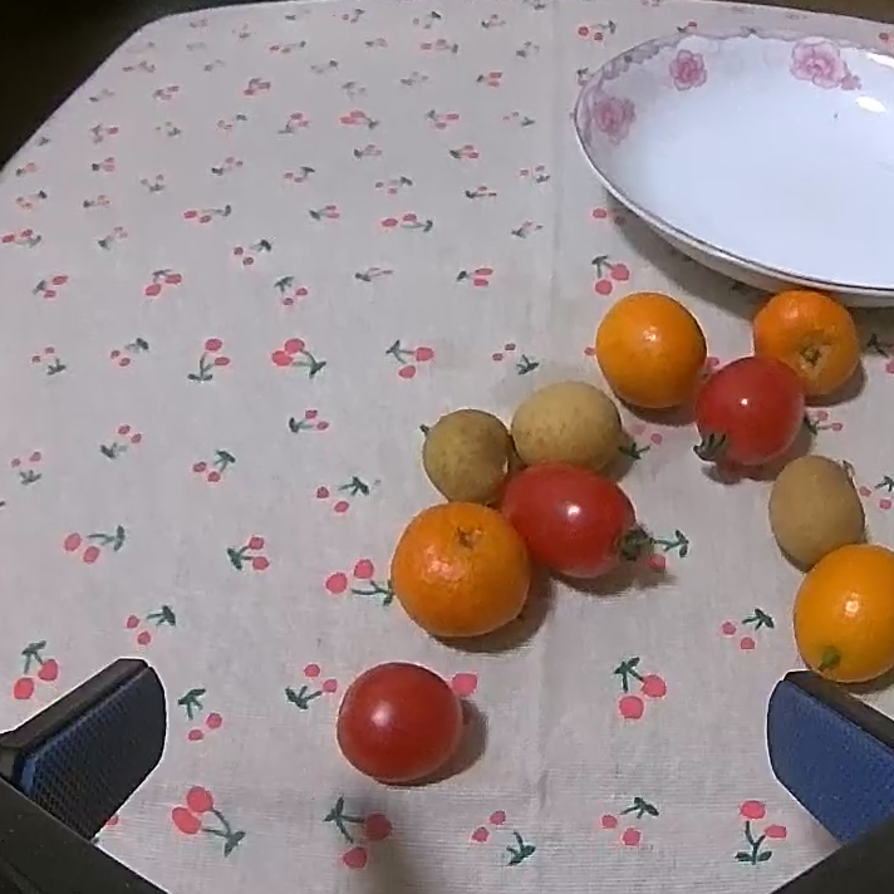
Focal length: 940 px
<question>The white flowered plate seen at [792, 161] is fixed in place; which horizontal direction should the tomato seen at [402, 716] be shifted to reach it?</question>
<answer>right</answer>
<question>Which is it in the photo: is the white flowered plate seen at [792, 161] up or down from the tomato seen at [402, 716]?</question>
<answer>up</answer>
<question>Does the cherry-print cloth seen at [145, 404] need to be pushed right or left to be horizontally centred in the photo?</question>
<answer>right</answer>
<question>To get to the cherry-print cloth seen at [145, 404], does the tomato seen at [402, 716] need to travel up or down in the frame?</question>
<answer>up</answer>
